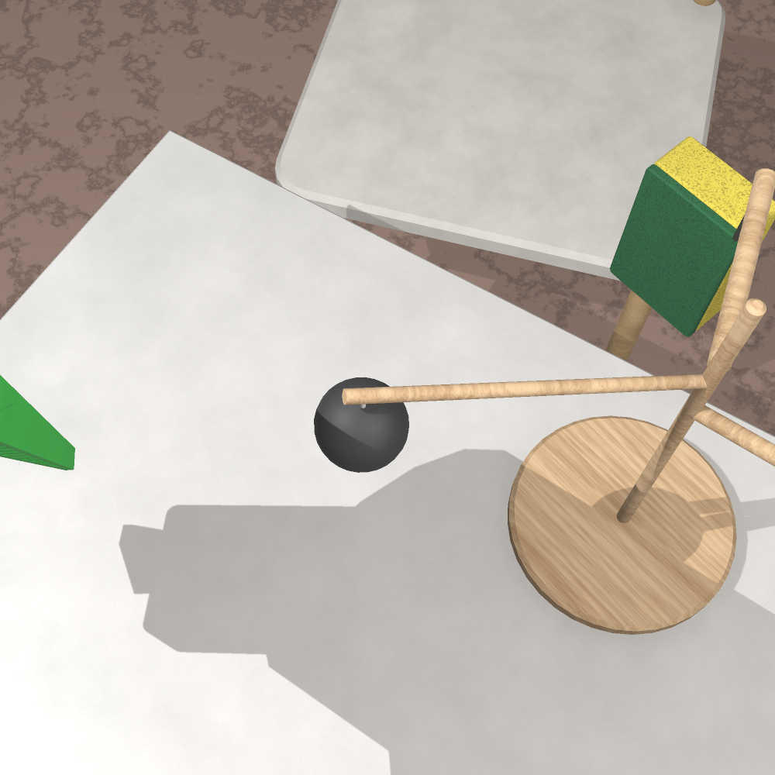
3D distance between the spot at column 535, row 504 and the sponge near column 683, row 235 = 19 centimeters
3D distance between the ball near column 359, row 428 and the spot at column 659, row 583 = 28 centimeters
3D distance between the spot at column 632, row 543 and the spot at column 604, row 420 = 8 centimeters
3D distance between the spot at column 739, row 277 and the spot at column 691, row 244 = 10 centimeters
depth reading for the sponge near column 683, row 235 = 61 centimeters
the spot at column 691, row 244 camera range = 61 centimeters
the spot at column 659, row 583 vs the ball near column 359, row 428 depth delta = 19 centimeters
